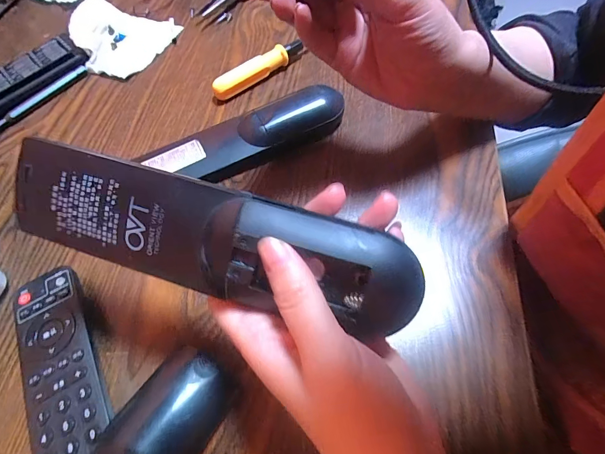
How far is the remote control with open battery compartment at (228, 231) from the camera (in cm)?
16.1
